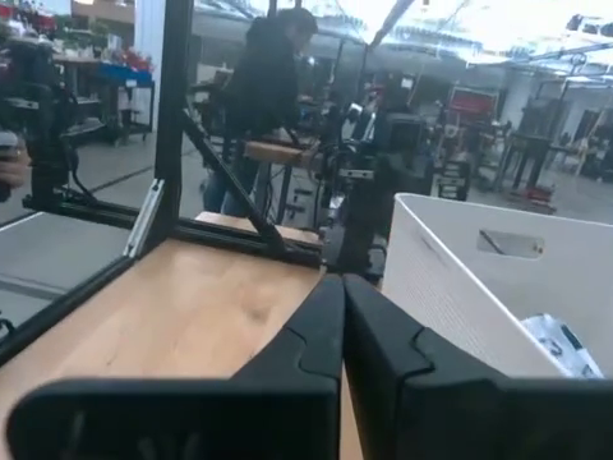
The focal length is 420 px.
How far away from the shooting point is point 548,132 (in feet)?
14.570

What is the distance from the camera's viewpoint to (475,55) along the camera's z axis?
4.249 m

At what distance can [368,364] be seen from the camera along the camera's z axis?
0.255ft

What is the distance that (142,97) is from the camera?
14.651ft

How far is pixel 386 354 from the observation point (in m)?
0.066

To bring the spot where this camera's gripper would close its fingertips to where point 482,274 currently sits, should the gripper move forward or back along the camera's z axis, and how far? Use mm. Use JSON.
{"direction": "forward", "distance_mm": 364}

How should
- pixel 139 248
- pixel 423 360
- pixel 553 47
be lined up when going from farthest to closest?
pixel 553 47 → pixel 139 248 → pixel 423 360

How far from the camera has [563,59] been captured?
4.253 meters

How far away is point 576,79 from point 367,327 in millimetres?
5308

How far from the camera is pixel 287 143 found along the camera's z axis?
2.094m

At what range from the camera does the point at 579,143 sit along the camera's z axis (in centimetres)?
443.9

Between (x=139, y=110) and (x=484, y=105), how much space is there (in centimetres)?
373.2

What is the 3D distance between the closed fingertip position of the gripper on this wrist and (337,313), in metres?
0.028

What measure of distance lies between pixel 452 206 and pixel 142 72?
4.709 metres

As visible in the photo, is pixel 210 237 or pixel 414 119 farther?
pixel 210 237

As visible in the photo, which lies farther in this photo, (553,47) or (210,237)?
(553,47)

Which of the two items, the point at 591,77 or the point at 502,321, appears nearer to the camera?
the point at 502,321

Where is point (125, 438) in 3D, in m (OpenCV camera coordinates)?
(-0.015, 0.017, 0.034)

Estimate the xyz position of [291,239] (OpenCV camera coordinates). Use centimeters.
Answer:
(-2.9, 1.9, 81.7)

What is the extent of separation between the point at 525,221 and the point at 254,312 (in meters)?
0.361

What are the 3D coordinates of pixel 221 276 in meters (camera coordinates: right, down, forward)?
(-0.138, 0.075, 0.665)

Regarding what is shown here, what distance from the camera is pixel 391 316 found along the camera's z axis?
7.9 centimetres

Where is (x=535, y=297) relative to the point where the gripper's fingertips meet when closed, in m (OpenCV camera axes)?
(0.257, 0.059, 0.369)

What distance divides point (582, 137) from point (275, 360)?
5.372m

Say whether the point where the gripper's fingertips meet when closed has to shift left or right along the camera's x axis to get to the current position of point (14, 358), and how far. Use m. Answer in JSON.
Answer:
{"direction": "left", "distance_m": 0.311}

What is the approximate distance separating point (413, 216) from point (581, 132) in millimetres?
5052

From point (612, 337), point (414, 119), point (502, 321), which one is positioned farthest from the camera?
point (414, 119)
